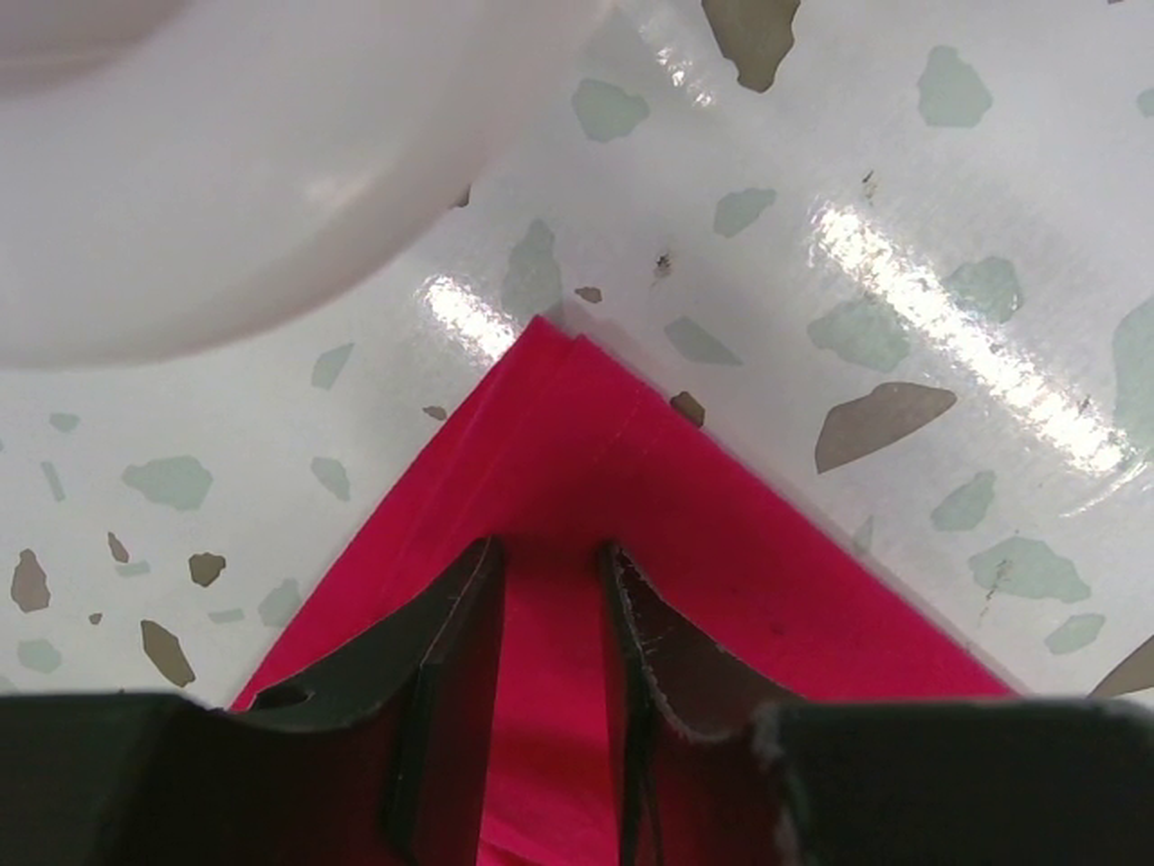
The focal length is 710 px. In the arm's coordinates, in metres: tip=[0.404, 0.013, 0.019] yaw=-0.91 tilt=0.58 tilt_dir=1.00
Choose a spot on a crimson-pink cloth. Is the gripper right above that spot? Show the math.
Crimson-pink cloth: at (563, 459)
Where the gripper would land: (553, 549)
Gap right in the image ≈ 0.003 m
Gap up in the image ≈ 0.020 m
Image right, in the arm's axes = (cos(yaw), sin(yaw)) = (cos(-0.91), sin(-0.91)) = (0.614, -0.790)
Image up, in the arm's axes = (-sin(yaw), cos(yaw)) = (0.790, 0.614)
Move = gap right * image right + gap up * image up = 0.003 * (0.614, -0.790) + 0.020 * (0.790, 0.614) = (0.018, 0.010) m
New position = tip + move = (0.404, 0.013) + (0.018, 0.010) = (0.422, 0.023) m
Distance to move = sqrt(0.018^2 + 0.010^2) = 0.021 m
Lined up (within 0.02 m)? 0.021 >= 0.02, so no
